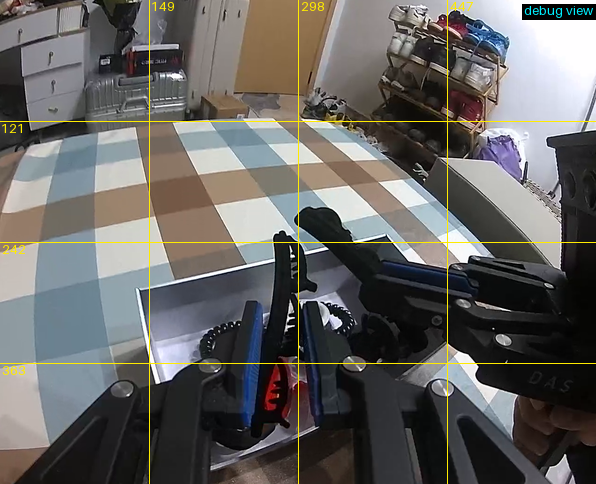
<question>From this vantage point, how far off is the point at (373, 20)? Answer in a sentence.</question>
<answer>The depth is 1.611 metres.</answer>
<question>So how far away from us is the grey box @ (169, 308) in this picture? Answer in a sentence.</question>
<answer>The depth is 0.154 metres.</answer>
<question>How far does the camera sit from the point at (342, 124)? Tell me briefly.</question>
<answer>1.604 metres from the camera.</answer>
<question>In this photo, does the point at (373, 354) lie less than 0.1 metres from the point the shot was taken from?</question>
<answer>No.</answer>
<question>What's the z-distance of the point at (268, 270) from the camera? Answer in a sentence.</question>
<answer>The depth is 0.176 metres.</answer>
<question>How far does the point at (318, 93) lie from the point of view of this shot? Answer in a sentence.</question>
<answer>The depth is 2.008 metres.</answer>
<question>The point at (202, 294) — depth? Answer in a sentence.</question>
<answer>It's 0.160 metres away.</answer>
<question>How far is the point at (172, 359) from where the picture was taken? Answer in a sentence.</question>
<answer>It's roughly 0.168 metres from the lens.</answer>
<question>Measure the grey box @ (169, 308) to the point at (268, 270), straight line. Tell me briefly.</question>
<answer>Straight line: 0.065 metres.</answer>
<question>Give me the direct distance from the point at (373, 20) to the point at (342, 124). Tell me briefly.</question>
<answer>Roughly 0.983 metres in a straight line.</answer>
